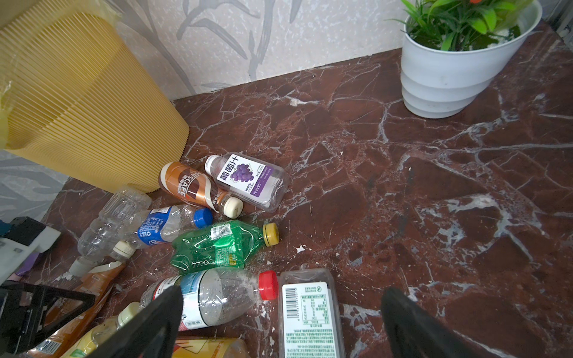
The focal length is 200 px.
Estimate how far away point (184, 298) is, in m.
0.244
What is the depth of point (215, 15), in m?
0.441
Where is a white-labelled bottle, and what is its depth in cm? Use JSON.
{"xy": [253, 179], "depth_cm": 32.6}
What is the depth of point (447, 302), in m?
0.219
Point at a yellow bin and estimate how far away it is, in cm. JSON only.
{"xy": [88, 115], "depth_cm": 29.9}
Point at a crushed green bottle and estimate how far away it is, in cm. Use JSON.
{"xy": [221, 245], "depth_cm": 29.7}
